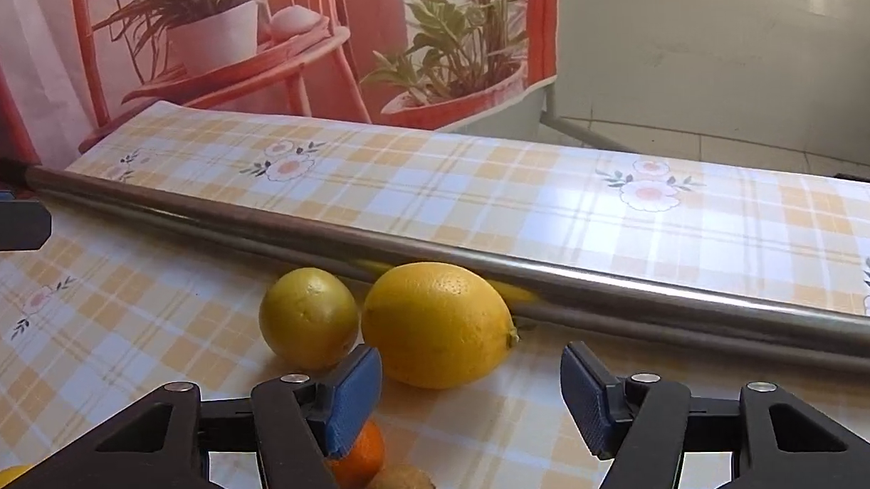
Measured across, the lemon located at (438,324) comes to 0.062 m.
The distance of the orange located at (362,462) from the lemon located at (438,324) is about 0.060 m.
